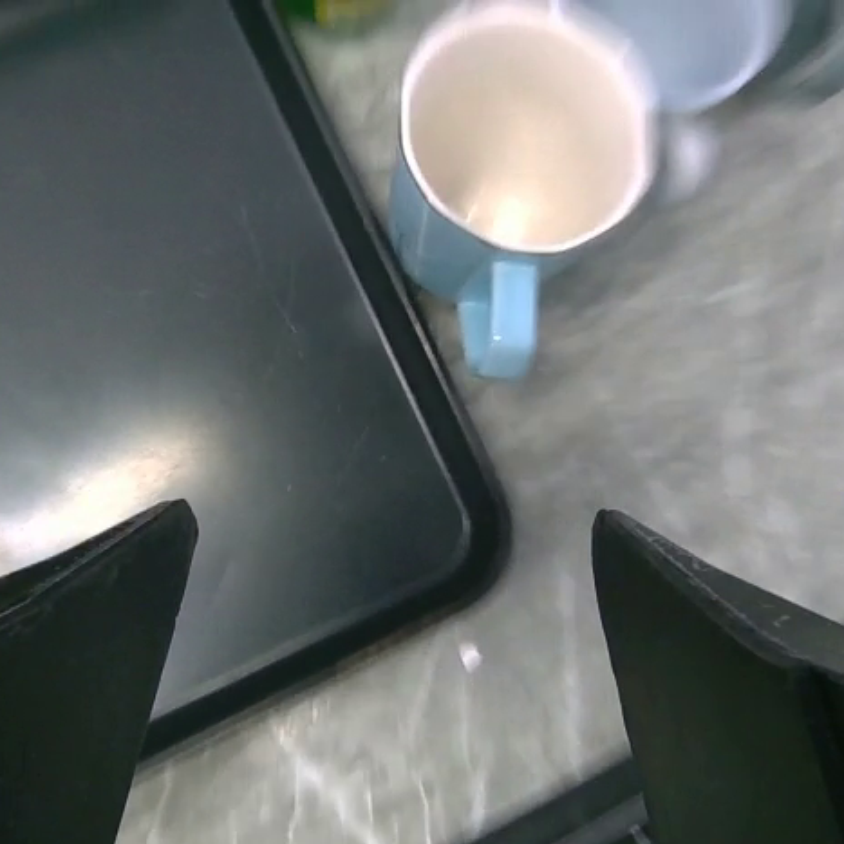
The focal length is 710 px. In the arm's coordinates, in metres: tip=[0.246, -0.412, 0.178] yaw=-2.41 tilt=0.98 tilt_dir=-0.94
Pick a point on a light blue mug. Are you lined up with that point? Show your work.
Light blue mug: at (526, 158)
Spot straight below the gripper: (348, 510)
Gap right in the image ≈ 0.058 m
Gap up in the image ≈ 0.131 m
Image right, in the arm's axes = (cos(yaw), sin(yaw)) = (cos(-2.41), sin(-2.41)) = (-0.744, -0.668)
Image up, in the arm's axes = (-sin(yaw), cos(yaw)) = (0.668, -0.744)
Move = gap right × image right + gap up × image up = 0.058 × (-0.744, -0.668) + 0.131 × (0.668, -0.744) = (0.044, -0.136) m
Target = tip + move = (0.246, -0.412) + (0.044, -0.136) = (0.290, -0.548) m
Distance to move = √(0.044² + (-0.136)²) = 0.143 m
Lined up (within 0.02 m)? 0.143 ≥ 0.02, so no
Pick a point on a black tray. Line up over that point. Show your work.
Black tray: at (114, 239)
Spot straight below the gripper: (348, 510)
Gap right in the image ≈ -0.105 m
Gap up in the image ≈ 0.118 m
Image right, in the arm's axes = (cos(yaw), sin(yaw)) = (cos(-2.41), sin(-2.41)) = (-0.744, -0.668)
Image up, in the arm's axes = (-sin(yaw), cos(yaw)) = (0.668, -0.744)
Move = gap right × image right + gap up × image up = -0.105 × (-0.744, -0.668) + 0.118 × (0.668, -0.744) = (0.157, -0.018) m
Target = tip + move = (0.246, -0.412) + (0.157, -0.018) = (0.403, -0.430) m
Distance to move = √(0.157² + (-0.018)²) = 0.158 m
Lined up before moving (within 0.02 m)? 0.158 ≥ 0.02, so no
